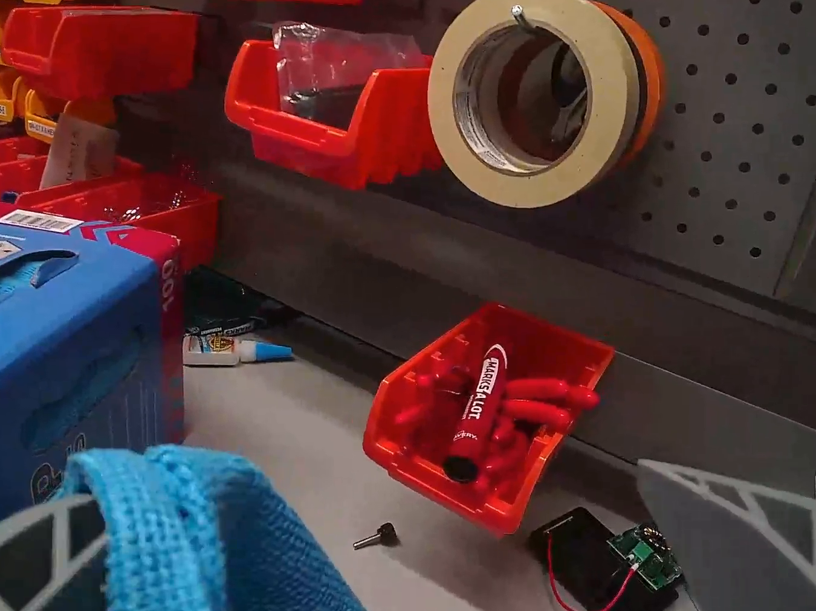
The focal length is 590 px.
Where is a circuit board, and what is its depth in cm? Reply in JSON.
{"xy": [645, 547], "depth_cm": 37.8}
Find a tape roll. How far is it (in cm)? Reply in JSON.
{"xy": [506, 136], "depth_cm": 36.9}
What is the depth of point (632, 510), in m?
0.498
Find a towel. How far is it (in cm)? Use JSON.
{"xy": [210, 539], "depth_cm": 7.6}
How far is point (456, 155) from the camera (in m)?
0.336
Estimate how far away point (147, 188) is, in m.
0.589
